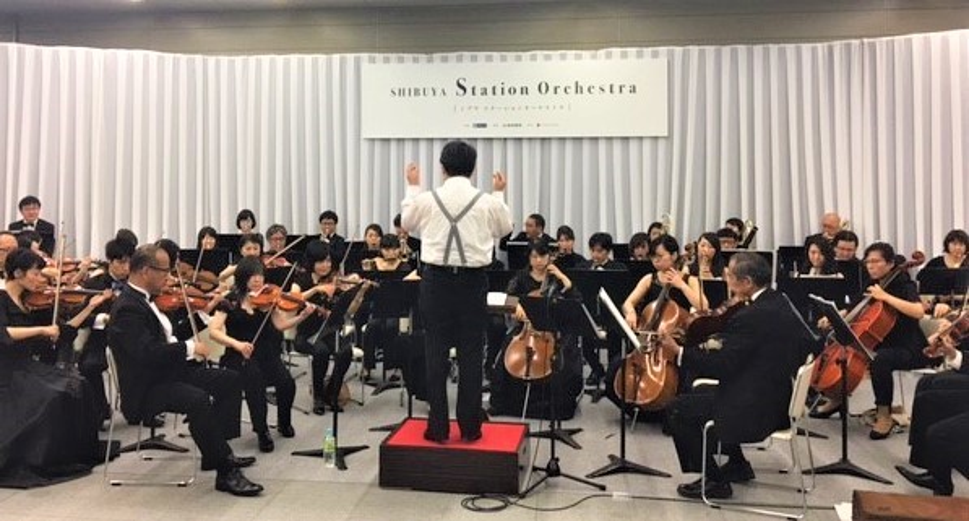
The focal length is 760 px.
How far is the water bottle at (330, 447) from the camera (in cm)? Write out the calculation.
Opposite edges: (330, 427), (329, 467)
Actual size ≈ 24.6 cm
Size in pixels = √((330 - 329)² + (467 - 427)²) = 40 px
Depth = focal length × actual size / size in pixels = 760 × 24.6 / 40 = 467.4 cm
